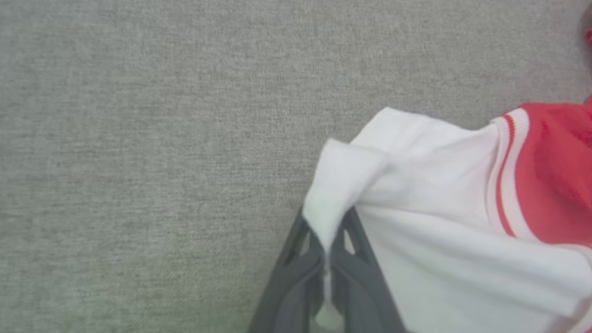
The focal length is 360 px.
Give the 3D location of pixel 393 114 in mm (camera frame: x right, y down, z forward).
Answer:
(42, -22, 152)

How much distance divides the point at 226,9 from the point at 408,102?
95mm

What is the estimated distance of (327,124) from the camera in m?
0.15

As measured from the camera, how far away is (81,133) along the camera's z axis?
0.472ft

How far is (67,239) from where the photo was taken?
13.0cm

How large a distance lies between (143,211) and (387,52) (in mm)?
128

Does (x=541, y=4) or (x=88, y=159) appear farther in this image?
(x=541, y=4)

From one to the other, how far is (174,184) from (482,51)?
0.16m

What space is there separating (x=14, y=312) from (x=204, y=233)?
64 millimetres

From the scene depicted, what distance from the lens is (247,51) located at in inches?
6.48

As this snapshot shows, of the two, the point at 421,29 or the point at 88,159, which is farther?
the point at 421,29

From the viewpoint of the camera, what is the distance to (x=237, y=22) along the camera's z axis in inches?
6.73

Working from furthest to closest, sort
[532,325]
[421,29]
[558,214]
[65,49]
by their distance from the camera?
1. [421,29]
2. [65,49]
3. [558,214]
4. [532,325]

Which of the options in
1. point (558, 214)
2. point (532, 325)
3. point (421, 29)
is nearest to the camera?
point (532, 325)

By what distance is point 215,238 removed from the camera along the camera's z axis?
13.3cm

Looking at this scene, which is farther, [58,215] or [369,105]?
[369,105]

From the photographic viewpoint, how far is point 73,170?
0.454 ft

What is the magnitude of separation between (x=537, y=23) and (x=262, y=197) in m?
0.19

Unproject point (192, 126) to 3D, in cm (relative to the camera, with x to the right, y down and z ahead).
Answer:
(-4.1, -1.6, 14.8)

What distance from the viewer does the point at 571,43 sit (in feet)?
0.63

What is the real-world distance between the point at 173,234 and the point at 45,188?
4.8 cm

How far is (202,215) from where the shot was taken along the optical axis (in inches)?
5.34

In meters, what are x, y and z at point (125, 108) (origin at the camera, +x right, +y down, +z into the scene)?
(-0.066, -0.022, 0.149)
